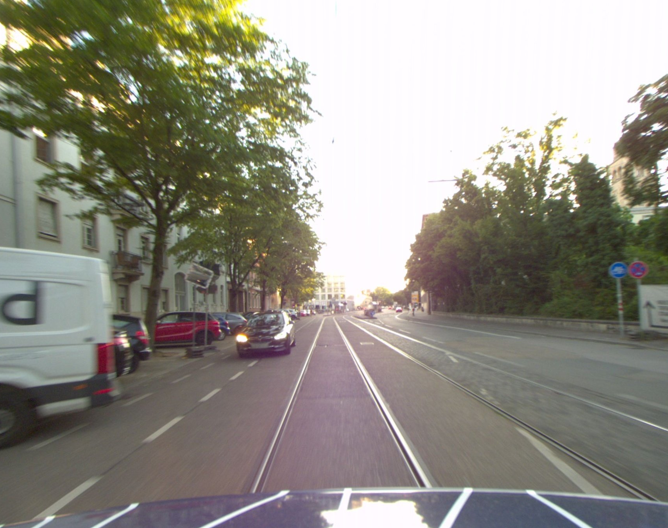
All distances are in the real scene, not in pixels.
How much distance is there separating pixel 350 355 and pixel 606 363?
7.49m

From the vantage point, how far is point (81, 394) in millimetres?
4791

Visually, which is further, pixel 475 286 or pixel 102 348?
pixel 475 286

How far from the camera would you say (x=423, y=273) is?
134ft

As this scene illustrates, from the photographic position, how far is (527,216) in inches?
821

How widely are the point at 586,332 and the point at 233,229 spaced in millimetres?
20073

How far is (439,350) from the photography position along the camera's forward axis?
41.3 ft

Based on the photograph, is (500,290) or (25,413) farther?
(500,290)

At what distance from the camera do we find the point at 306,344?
16.4 metres

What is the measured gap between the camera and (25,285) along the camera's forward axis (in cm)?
477

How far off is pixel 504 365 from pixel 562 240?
13.1 meters

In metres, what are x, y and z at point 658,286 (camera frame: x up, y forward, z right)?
(-0.96, 14.36, 13.69)

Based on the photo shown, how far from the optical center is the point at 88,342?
5000mm

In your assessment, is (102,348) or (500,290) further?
(500,290)

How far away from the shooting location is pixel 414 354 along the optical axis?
11601mm

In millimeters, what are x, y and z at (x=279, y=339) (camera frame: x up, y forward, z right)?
(-2590, 11959, -1824)

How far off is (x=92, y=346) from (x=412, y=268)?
3801cm

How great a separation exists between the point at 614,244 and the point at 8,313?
21195 millimetres

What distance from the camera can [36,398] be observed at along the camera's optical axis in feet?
14.9

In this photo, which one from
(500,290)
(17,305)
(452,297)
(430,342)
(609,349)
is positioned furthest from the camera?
(452,297)

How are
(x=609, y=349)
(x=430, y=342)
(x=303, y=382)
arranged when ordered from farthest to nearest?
(x=430, y=342)
(x=609, y=349)
(x=303, y=382)

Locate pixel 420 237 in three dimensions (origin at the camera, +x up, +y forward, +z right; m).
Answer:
(3.00, 43.22, 10.61)

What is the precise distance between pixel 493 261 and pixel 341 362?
1564 cm
